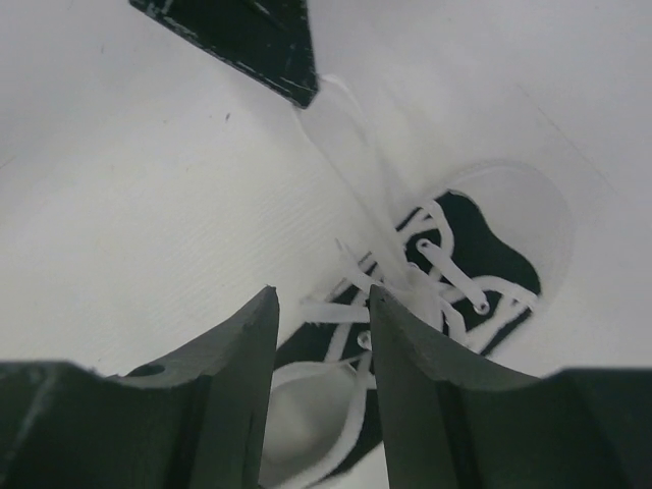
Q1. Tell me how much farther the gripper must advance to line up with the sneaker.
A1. 1.9 inches

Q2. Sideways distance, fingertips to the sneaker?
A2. Right: 3.1 inches

